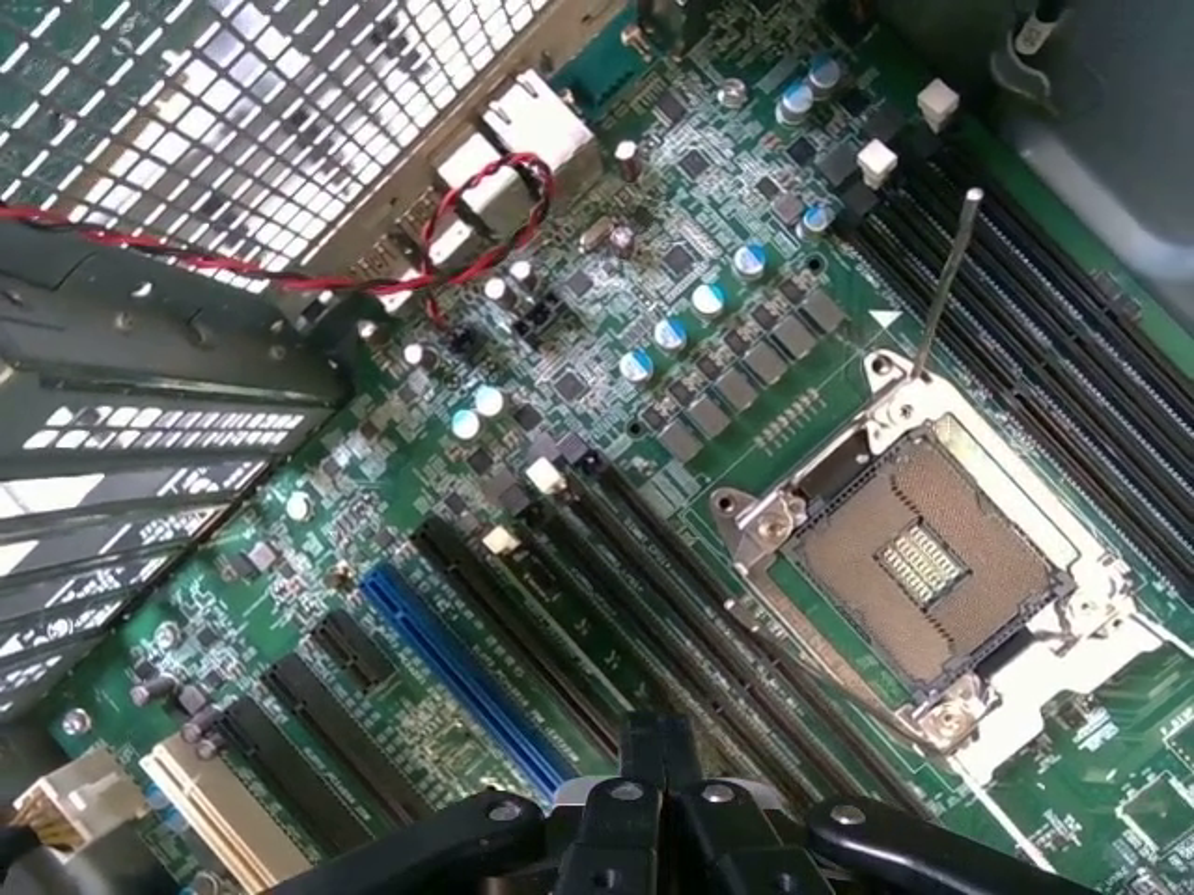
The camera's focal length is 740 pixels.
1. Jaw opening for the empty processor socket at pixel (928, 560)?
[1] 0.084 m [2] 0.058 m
2
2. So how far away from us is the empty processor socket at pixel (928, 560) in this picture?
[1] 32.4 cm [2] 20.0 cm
2
